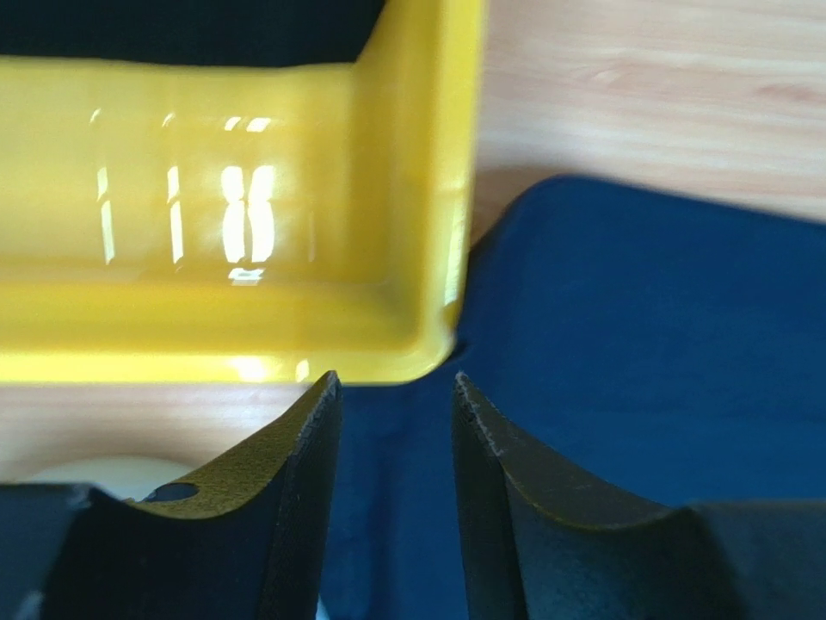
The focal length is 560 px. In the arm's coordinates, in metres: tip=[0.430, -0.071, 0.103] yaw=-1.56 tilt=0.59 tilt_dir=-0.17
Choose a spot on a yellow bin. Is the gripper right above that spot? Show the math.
Yellow bin: at (124, 222)
Spot straight below the gripper: (383, 345)
Gap right in the image ≈ -0.095 m
Gap up in the image ≈ 0.033 m
Image right, in the arm's axes = (cos(yaw), sin(yaw)) = (cos(-1.56), sin(-1.56)) = (0.011, -1.000)
Image up, in the arm's axes = (-sin(yaw), cos(yaw)) = (1.000, 0.011)
Move = gap right * image right + gap up * image up = -0.095 * (0.011, -1.000) + 0.033 * (1.000, 0.011) = (0.032, 0.095) m
New position = tip + move = (0.430, -0.071) + (0.032, 0.095) = (0.462, 0.024) m
Distance to move = sqrt(0.032^2 + 0.095^2) = 0.100 m
Lined up (within 0.02 m)? 0.100 >= 0.02, so no
